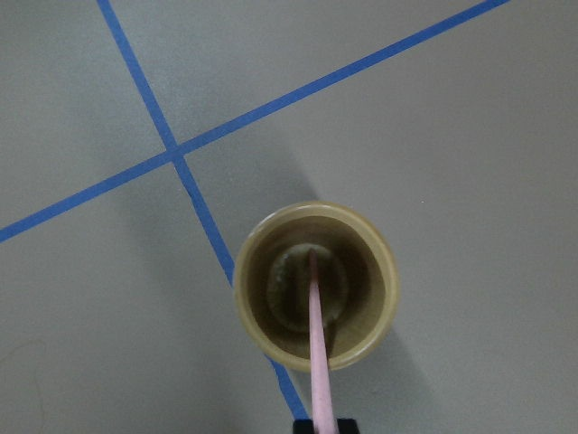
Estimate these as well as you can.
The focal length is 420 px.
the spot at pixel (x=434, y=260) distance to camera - 331 mm.
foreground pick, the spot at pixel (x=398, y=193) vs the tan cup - The tan cup.
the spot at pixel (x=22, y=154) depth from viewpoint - 348 mm.
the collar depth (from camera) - Can't see any collar.
